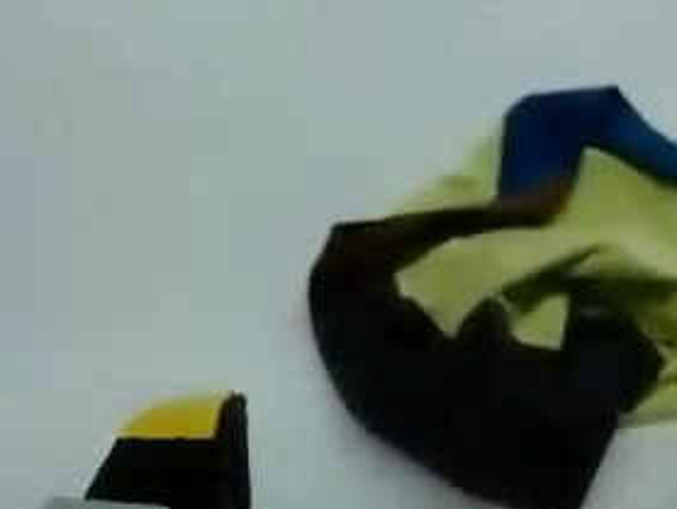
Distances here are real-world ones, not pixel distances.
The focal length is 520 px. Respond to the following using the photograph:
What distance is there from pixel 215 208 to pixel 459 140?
162 millimetres

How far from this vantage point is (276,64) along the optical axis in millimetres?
355

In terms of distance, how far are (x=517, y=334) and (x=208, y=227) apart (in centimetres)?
17.1

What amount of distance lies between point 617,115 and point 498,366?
0.555 ft

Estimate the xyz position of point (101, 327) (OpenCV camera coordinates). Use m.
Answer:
(-0.126, 0.040, 0.247)

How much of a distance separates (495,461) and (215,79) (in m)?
0.295

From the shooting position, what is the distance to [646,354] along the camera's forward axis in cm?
21.2

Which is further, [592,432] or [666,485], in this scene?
[666,485]

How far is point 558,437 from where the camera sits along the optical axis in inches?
7.07

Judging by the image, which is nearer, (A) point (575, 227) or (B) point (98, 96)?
(A) point (575, 227)

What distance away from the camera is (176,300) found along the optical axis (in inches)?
10.15

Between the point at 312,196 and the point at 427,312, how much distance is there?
0.315 feet

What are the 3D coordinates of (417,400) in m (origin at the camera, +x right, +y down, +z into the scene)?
(0.030, 0.061, 0.209)

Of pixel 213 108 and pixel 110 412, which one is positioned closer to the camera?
pixel 110 412

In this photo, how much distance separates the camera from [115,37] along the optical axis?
36.6 cm

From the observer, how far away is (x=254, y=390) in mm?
236

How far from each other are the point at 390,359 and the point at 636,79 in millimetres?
348

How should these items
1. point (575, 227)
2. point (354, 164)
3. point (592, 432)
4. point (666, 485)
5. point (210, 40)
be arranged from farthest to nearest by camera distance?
point (210, 40) → point (354, 164) → point (575, 227) → point (666, 485) → point (592, 432)

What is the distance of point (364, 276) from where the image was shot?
0.252m

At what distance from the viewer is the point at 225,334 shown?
25.0 cm

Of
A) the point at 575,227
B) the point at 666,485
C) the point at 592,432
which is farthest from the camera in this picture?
the point at 575,227

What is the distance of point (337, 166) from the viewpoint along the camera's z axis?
30.8cm

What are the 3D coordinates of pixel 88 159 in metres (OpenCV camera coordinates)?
(-0.165, -0.051, 0.301)
